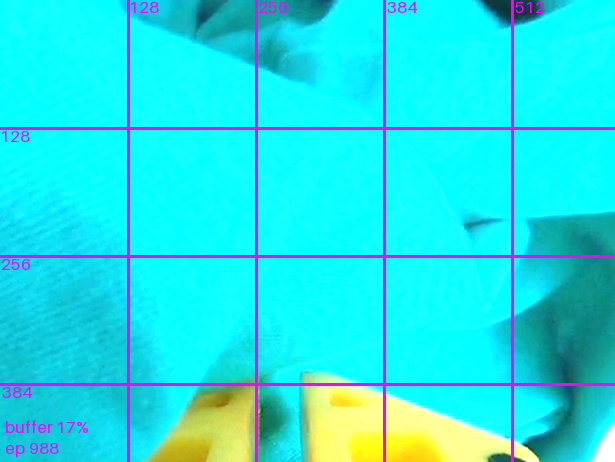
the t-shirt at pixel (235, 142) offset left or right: Left: 0.5 cm.
